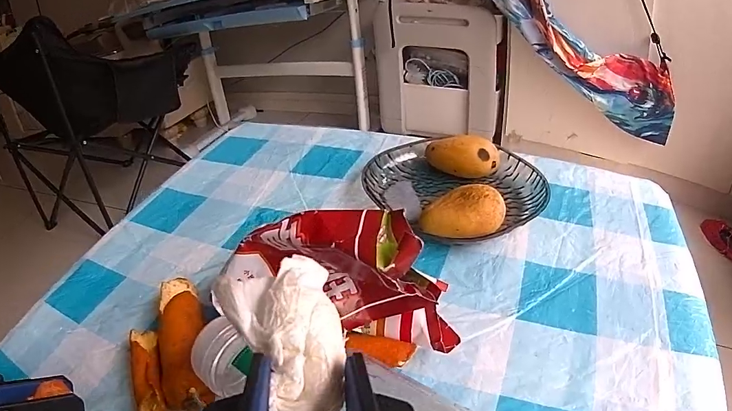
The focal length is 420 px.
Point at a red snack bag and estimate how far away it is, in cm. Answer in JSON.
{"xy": [368, 252], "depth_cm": 18.1}
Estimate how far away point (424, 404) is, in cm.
14.3
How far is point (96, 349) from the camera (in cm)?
25.7
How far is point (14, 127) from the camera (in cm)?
215.8
